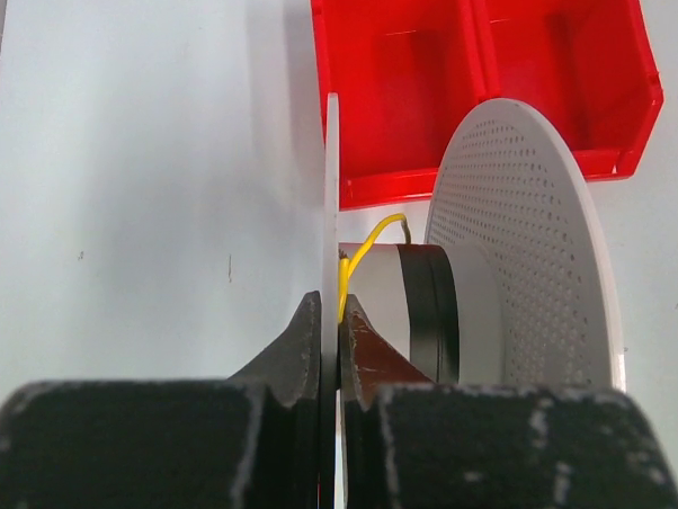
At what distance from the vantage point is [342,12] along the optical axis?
36.6 centimetres

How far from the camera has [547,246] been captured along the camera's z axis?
0.420 feet

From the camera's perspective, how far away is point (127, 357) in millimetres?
380

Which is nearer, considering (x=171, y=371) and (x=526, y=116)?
(x=526, y=116)

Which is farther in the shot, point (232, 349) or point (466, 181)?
point (232, 349)

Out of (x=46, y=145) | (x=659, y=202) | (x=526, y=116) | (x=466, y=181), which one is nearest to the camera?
(x=526, y=116)

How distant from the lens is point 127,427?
0.03 meters

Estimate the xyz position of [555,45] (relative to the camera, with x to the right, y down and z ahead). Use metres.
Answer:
(0.197, -0.190, 0.396)

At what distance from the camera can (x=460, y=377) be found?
16.0 cm

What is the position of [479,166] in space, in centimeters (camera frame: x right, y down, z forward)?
(5.7, -3.6, 17.9)

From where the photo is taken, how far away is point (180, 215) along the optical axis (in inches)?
15.56

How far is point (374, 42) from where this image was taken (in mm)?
404

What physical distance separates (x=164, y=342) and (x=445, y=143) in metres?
0.30

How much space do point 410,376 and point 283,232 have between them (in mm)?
314

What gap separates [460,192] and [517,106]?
0.195 ft

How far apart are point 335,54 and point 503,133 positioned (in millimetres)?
281

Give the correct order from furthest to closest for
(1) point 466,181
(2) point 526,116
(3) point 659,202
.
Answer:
(3) point 659,202 > (1) point 466,181 > (2) point 526,116

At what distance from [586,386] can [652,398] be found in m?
0.32

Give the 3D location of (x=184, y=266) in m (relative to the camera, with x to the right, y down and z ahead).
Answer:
(-0.137, 0.010, 0.388)

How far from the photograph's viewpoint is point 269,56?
412 mm

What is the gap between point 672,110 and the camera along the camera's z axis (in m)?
0.38

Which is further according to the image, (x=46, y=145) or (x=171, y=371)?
(x=46, y=145)

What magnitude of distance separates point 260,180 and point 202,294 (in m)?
0.11
